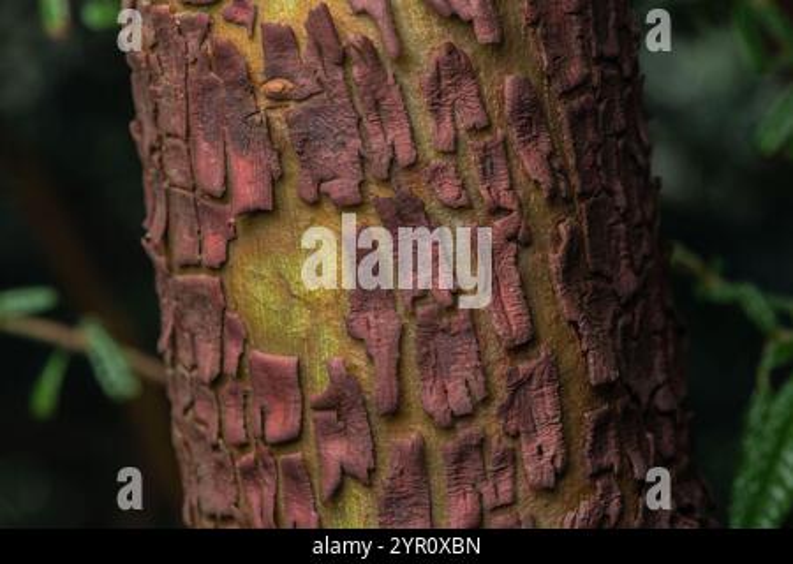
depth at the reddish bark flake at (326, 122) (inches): 22.7
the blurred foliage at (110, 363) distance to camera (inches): 34.8
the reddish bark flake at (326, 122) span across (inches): 0.7
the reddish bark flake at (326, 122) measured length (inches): 2.2
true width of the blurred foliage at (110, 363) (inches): 0.5
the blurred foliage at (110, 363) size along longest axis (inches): 1.5
